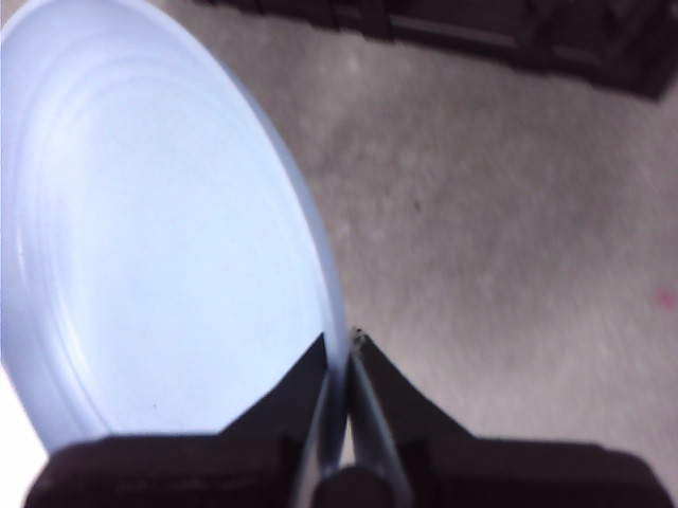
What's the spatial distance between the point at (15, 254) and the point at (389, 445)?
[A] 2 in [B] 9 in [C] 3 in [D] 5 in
B
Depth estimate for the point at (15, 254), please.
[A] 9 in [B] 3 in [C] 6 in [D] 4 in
A
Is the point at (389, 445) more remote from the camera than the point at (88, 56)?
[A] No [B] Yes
A
